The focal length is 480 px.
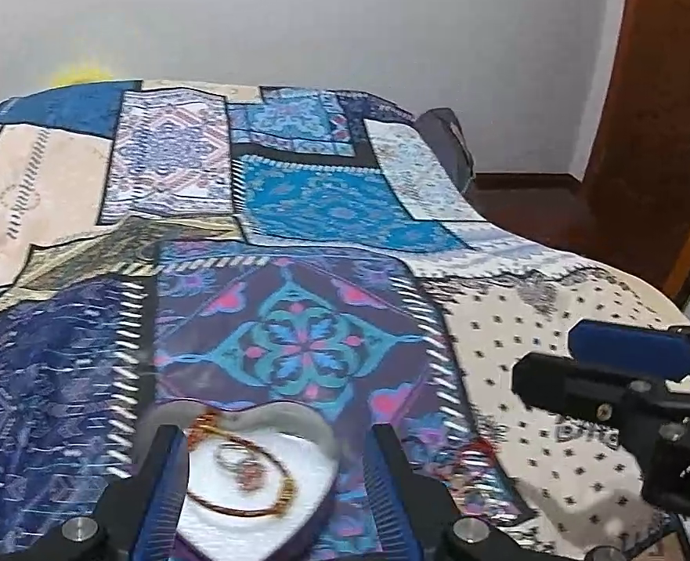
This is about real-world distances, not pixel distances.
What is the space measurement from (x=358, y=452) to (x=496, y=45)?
1777mm

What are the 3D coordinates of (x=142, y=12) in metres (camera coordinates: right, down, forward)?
(-0.538, -0.773, 1.118)

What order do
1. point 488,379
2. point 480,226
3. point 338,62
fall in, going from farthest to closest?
point 338,62
point 480,226
point 488,379

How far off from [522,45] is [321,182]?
4.824 ft

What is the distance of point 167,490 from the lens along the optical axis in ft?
0.303

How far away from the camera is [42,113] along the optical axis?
22.18 inches

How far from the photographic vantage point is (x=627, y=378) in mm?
130

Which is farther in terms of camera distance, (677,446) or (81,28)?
(81,28)

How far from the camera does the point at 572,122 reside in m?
1.977

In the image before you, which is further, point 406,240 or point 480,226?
point 480,226

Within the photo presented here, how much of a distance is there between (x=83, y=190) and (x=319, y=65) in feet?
3.601

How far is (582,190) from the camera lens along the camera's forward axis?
208.5 centimetres

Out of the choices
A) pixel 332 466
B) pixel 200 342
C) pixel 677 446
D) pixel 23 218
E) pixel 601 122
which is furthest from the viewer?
pixel 601 122

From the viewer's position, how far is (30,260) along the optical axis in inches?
16.71

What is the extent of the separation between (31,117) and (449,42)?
1420 mm

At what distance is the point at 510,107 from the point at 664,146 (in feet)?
2.206

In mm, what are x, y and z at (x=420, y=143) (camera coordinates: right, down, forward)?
(130, -230, 785)

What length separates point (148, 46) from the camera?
46.65 inches

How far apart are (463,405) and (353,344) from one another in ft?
0.269

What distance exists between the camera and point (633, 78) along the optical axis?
65.24 inches

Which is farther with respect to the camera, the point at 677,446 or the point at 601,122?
the point at 601,122

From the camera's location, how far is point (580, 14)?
5.376 feet

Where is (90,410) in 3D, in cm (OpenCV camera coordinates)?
(-13.9, 7.1, 23.2)
